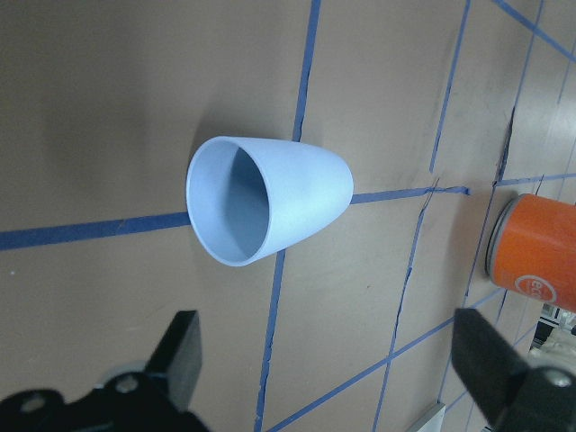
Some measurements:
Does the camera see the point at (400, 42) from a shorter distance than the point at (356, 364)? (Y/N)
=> Y
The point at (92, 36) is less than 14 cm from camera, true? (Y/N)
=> N
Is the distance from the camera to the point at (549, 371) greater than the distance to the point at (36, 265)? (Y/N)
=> N
